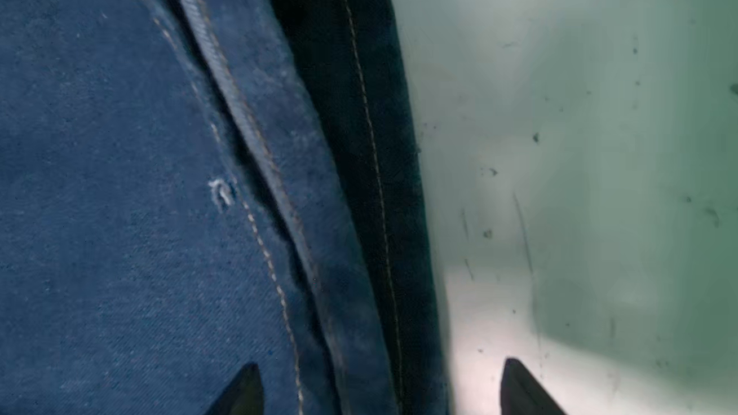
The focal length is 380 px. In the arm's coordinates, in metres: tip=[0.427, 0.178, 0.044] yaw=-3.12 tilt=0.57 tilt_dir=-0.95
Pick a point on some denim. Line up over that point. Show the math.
Denim: pixel (0, 160)
Spot straight below the gripper: (398, 334)
Offset right in the picture ≈ -0.131 m
Offset up in the picture ≈ 0.051 m
Picture right, in the arm's axes = (cos(yaw), sin(yaw)) = (cos(-3.12), sin(-3.12)) = (-1.000, -0.022)
Picture up, in the arm's axes = (-sin(yaw), cos(yaw)) = (0.022, -1.000)
Move = offset right × picture right + offset up × picture up = -0.131 × (-1.000, -0.022) + 0.051 × (0.022, -1.000) = (0.132, -0.048) m
Goal = tip + move = (0.427, 0.178) + (0.132, -0.048) = (0.559, 0.130) m
Length of the move = √(0.132² + (-0.048)²) = 0.140 m
Lined up before moving (within 0.02 m)? 0.140 ≥ 0.02, so no
